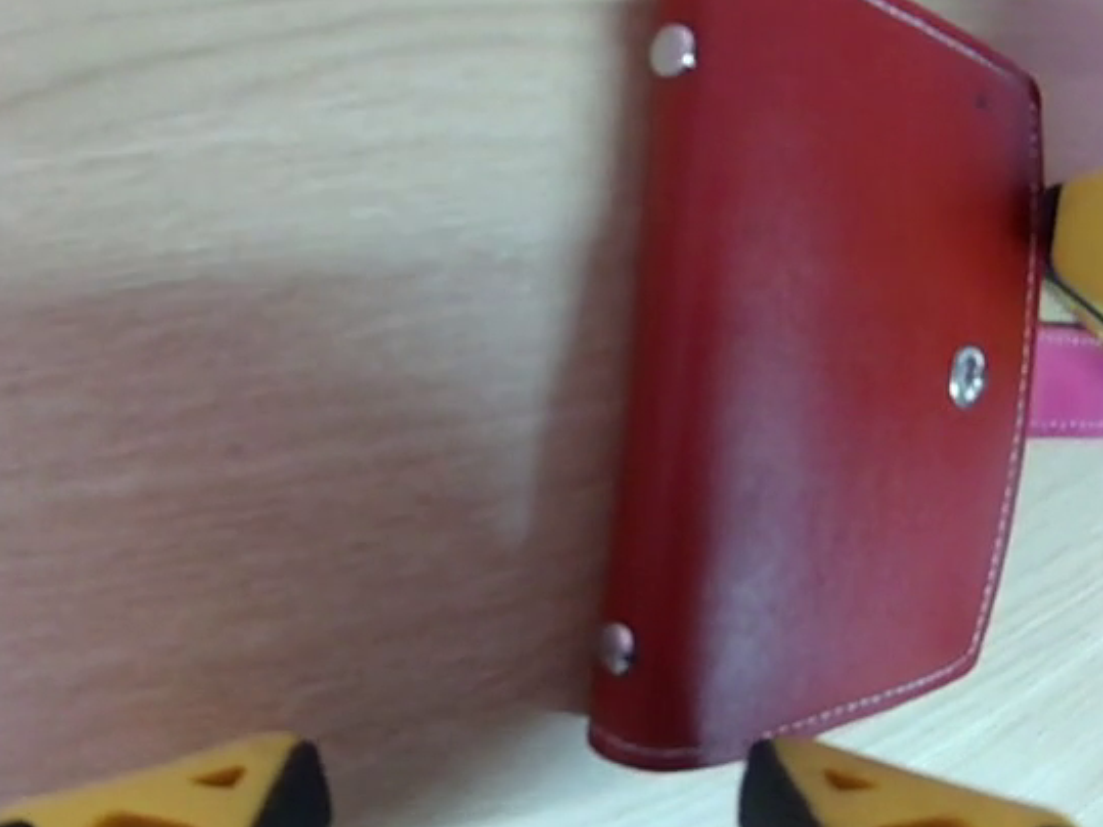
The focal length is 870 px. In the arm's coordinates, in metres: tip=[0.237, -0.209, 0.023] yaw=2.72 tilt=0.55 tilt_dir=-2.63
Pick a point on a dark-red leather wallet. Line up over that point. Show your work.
Dark-red leather wallet: pixel (840, 267)
Where the gripper would land: (488, 712)
Gap right in the picture ~ 0.043 m
Gap up in the picture ~ 0.059 m
Picture right, in the arm's axes = (cos(yaw), sin(yaw)) = (cos(2.72), sin(2.72)) = (-0.912, 0.409)
Picture up, in the arm's axes = (-sin(yaw), cos(yaw)) = (-0.409, -0.912)
Move = gap right * picture right + gap up * picture up = 0.043 * (-0.912, 0.409) + 0.059 * (-0.409, -0.912) = (-0.063, -0.036) m
New position = tip + move = (0.237, -0.209) + (-0.063, -0.036) = (0.174, -0.245) m
Distance to move = sqrt((-0.063)**2 + (-0.036)**2) = 0.073 m
Lined up to begin with (within 0.02 m)? 0.073 >= 0.02, so no
